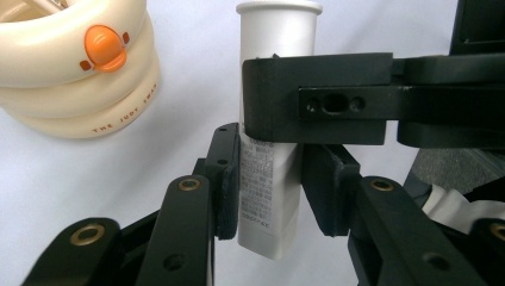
<question>So the gripper opens to 0.032 m. Is the orange beak-like knob narrow enough for it?
(1) Yes (2) No</question>
<answer>1</answer>
<question>State whether the orange beak-like knob lies to the right or left of the white tube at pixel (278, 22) as seen in the image.
(1) right (2) left</question>
<answer>2</answer>
